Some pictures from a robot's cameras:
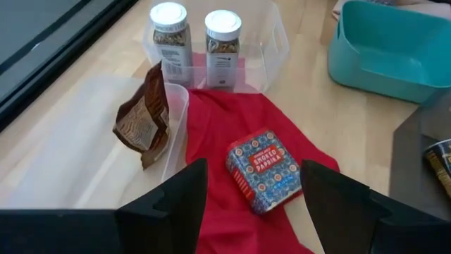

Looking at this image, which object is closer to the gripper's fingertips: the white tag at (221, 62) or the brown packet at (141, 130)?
brown packet
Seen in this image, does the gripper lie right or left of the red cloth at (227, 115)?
right
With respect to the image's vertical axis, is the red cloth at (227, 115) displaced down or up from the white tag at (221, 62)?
down
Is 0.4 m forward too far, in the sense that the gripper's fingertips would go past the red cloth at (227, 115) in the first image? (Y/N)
Y
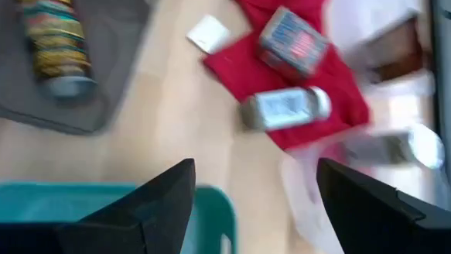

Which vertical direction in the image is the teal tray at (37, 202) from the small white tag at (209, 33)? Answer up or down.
down
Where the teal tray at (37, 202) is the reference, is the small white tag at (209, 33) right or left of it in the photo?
right
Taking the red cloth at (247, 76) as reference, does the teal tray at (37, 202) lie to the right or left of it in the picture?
left
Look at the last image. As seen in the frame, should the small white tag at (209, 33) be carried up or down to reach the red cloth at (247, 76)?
down
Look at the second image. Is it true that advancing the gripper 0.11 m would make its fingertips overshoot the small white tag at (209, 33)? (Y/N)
N
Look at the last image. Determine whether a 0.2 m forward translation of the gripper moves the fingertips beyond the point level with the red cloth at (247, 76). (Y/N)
N
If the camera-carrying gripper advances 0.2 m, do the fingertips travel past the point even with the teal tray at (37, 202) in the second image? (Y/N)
Y
